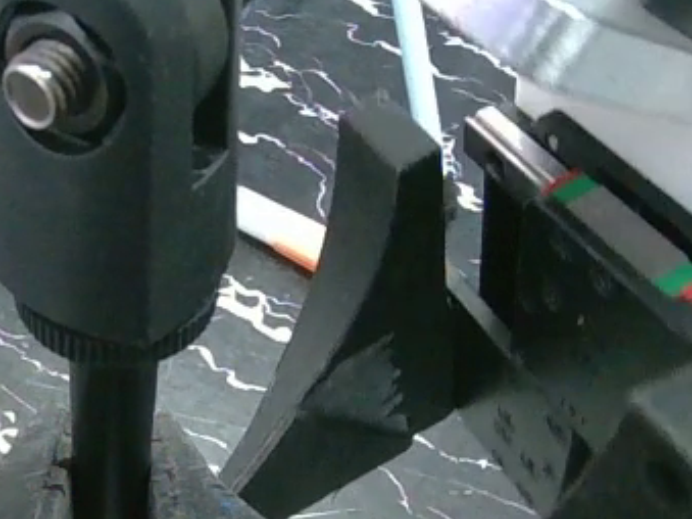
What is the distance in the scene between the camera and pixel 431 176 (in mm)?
172

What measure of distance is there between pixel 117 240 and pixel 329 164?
45.0 centimetres

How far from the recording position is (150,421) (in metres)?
0.10

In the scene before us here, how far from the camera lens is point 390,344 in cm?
19.8

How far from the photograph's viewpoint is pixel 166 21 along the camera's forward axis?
73 millimetres

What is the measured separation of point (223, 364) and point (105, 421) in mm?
317

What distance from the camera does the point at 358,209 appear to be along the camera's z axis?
179 mm

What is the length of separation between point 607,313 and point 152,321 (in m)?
0.09

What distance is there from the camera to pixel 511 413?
206 mm

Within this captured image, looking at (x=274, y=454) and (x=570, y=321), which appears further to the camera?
(x=274, y=454)

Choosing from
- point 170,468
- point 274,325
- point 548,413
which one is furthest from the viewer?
point 274,325

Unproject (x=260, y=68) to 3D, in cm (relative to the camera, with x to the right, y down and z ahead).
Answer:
(-5.7, -12.2, 57.9)

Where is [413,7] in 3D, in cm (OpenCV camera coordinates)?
(3.0, -12.4, 46.7)

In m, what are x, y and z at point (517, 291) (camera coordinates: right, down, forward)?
(0.031, 0.006, 0.180)

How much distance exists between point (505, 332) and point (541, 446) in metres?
0.03

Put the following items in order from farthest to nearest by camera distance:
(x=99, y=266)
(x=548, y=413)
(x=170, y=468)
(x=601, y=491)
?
1. (x=548, y=413)
2. (x=601, y=491)
3. (x=170, y=468)
4. (x=99, y=266)

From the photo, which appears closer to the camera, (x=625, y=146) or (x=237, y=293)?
(x=625, y=146)

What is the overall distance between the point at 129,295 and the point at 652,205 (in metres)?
0.10

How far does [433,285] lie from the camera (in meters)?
0.19

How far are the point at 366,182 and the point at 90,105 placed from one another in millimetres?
104

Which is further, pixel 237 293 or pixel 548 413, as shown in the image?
pixel 237 293

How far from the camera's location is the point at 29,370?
0.39 meters

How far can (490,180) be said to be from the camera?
7.08 inches
